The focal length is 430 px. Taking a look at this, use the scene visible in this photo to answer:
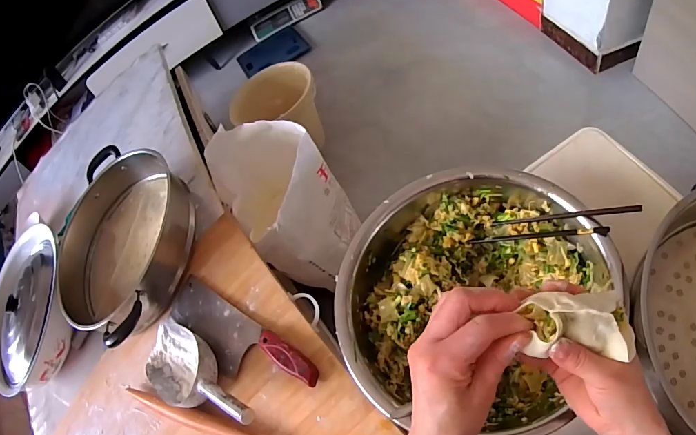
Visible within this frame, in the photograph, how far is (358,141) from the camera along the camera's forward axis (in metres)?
1.336

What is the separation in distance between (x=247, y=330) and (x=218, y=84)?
4.478ft

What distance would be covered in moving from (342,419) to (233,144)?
1.753 feet

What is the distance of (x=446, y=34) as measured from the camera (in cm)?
153.9

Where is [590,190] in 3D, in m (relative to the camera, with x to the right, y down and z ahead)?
(0.355, -0.049, 0.559)

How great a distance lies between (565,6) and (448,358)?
1336 mm

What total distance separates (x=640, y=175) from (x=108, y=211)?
1.006m

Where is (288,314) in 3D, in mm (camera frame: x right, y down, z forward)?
(-87, 131, 584)

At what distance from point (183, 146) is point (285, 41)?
985 millimetres

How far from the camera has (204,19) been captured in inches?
61.55

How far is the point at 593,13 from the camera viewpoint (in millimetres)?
1047

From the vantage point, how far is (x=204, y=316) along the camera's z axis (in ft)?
2.057

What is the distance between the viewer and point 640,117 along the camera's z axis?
1.060 metres

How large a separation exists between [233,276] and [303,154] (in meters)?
0.238

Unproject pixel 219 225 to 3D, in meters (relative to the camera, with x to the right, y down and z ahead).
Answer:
(-0.226, 0.007, 0.718)

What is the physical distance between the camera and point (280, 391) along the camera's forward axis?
1.760 ft

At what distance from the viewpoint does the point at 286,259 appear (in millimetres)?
822

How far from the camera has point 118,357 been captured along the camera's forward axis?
26.91 inches
